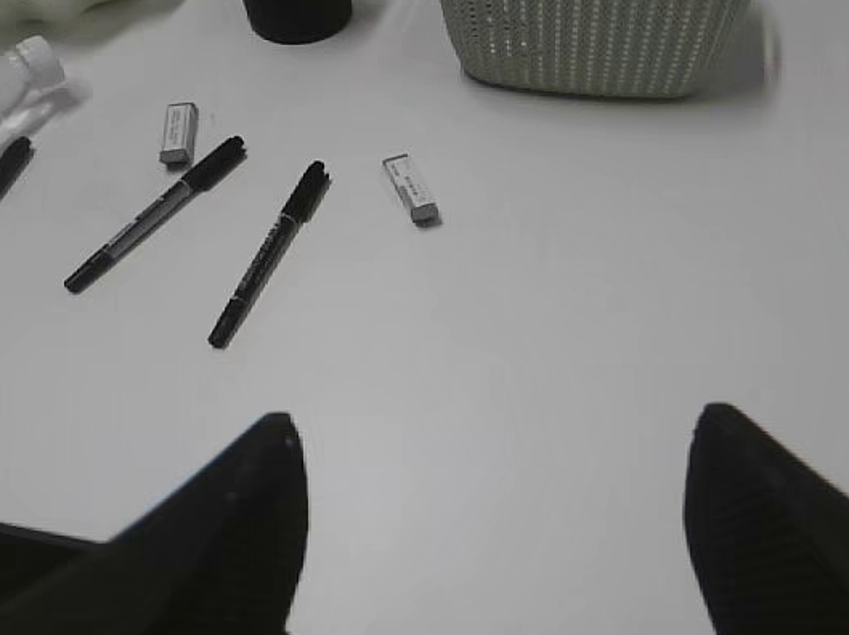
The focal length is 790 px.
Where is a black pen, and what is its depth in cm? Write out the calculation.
Location: (212, 169)
Edges: (67, 289), (242, 143)
Apparent size = sqrt((242 - 67)^2 + (289 - 143)^2) = 228 px
True size: about 13.3 cm
Depth = focal length * true size / apparent size = 790 * 13.3 / 228 = 46.1 cm
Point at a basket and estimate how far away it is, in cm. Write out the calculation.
Location: (576, 24)
Edges: (446, 25), (735, 25)
Apparent size = 735 - 446 = 289 px
True size: about 18.1 cm
Depth = focal length * true size / apparent size = 790 * 18.1 / 289 = 49.5 cm
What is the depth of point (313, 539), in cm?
34.8
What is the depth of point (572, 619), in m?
0.327
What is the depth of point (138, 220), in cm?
45.3
